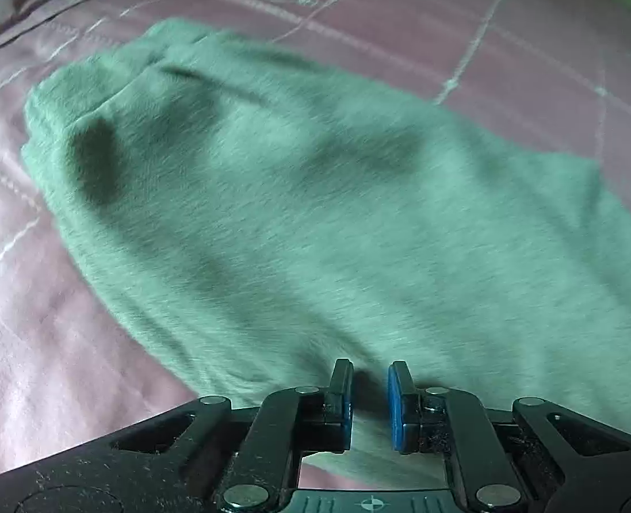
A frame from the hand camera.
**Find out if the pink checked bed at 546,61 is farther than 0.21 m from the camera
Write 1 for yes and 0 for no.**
1

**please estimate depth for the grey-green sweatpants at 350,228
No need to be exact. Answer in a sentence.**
The grey-green sweatpants at 350,228 have a depth from the camera of 0.21 m.

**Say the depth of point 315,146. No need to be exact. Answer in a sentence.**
Point 315,146 sits 0.23 m from the camera.

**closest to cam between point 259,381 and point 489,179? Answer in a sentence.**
Checking point 259,381 against point 489,179, the one with less depth is point 259,381.

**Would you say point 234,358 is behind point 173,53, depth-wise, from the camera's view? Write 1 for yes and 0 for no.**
0

